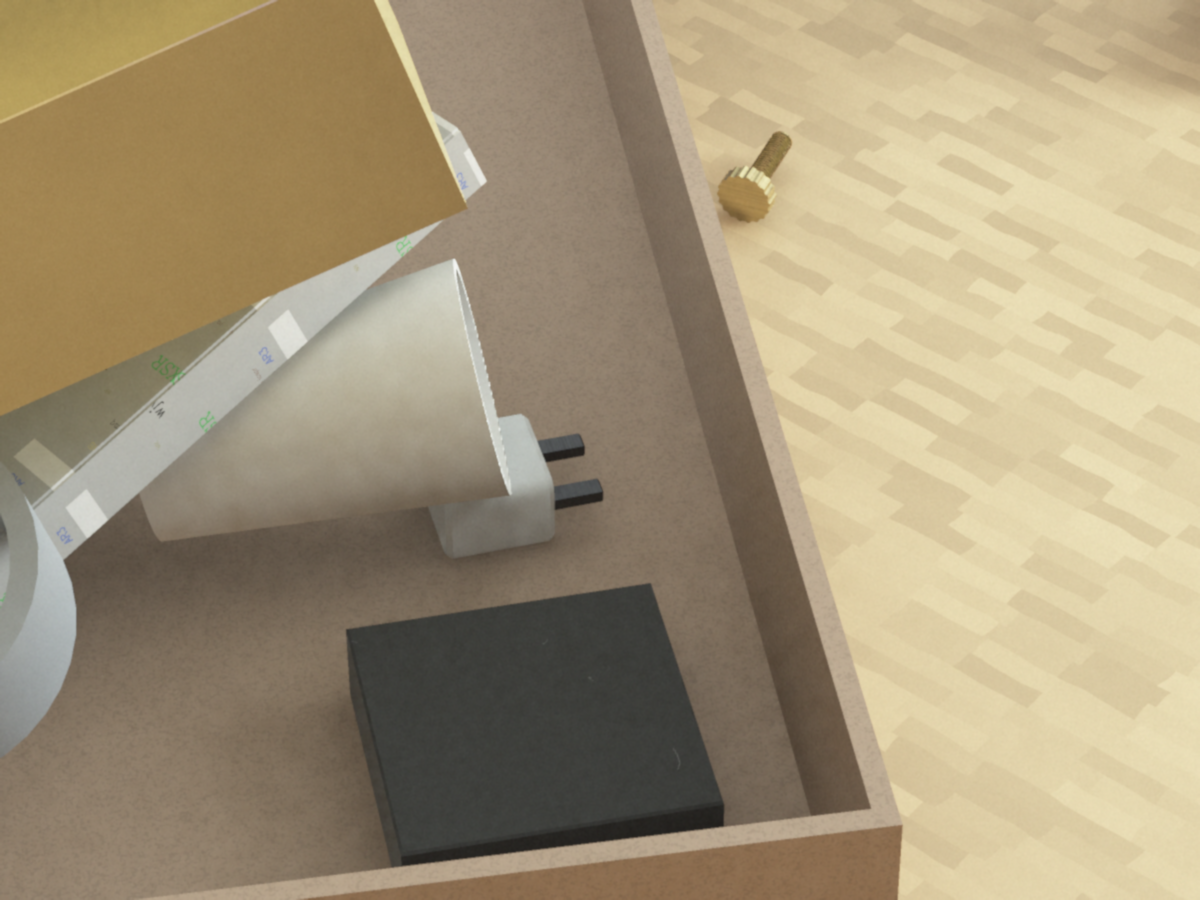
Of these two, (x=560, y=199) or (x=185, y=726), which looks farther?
(x=560, y=199)

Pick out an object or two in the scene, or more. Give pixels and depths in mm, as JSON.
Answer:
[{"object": "bolt", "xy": [754, 182], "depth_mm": 1310}, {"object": "cup", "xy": [350, 423], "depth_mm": 1131}]

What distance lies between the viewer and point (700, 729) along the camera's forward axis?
3.729ft

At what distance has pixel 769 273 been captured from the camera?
1302 millimetres

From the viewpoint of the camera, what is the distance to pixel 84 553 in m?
1.20

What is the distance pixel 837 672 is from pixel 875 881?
0.201ft

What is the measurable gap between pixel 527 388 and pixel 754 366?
125mm

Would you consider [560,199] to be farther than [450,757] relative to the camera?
Yes

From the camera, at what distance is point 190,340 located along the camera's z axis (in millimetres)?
1117

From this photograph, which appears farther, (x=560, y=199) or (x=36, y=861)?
(x=560, y=199)

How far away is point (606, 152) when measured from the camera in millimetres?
1348

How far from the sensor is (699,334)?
4.006 feet

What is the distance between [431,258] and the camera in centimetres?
130.4

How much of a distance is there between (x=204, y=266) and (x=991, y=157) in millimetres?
425

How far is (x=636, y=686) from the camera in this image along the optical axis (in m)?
1.11

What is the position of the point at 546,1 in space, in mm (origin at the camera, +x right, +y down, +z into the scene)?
(-19, -163, 1416)

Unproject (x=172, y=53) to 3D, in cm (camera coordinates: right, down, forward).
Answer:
(-10.7, -9.9, 98.1)

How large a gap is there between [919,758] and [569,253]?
0.835ft
